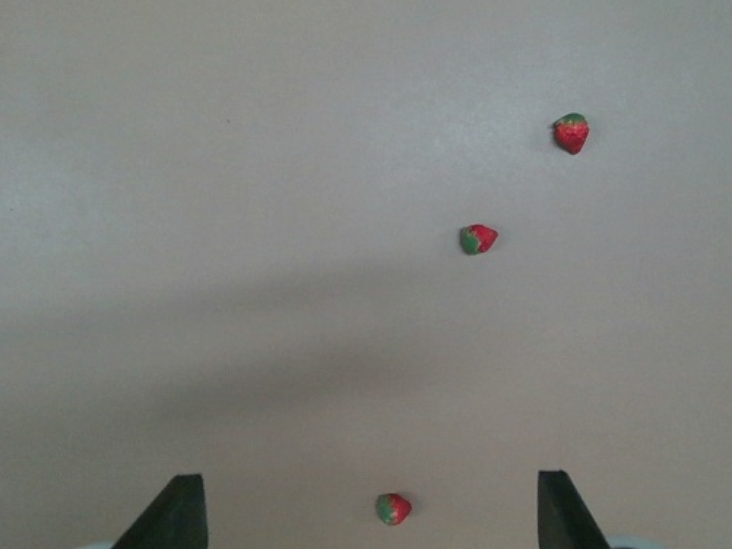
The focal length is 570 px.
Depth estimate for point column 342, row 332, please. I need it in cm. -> approx. 61.0 cm
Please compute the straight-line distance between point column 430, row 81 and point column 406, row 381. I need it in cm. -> approx. 31.6 cm
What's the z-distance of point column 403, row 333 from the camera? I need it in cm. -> approx. 60.6 cm
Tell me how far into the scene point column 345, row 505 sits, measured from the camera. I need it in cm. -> approx. 64.2 cm
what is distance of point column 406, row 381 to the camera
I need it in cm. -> approx. 61.4 cm
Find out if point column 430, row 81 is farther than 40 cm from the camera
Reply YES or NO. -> YES
